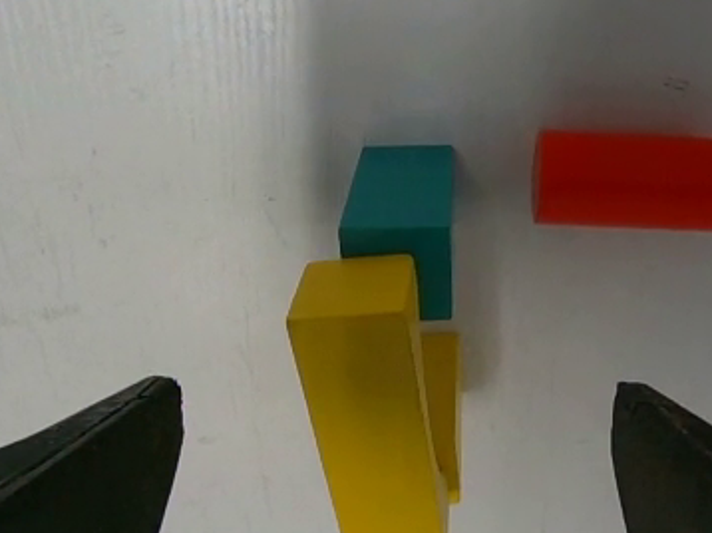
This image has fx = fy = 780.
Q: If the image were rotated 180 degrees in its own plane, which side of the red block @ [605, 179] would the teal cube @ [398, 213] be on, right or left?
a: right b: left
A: a: right
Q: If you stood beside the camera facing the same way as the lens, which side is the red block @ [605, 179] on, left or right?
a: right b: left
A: a: right
